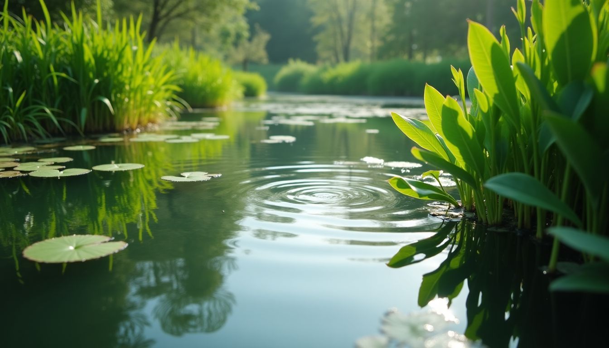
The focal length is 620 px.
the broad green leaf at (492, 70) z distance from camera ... 1223 mm.
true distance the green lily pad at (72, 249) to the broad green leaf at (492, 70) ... 909 mm.
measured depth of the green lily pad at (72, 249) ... 1236 mm.
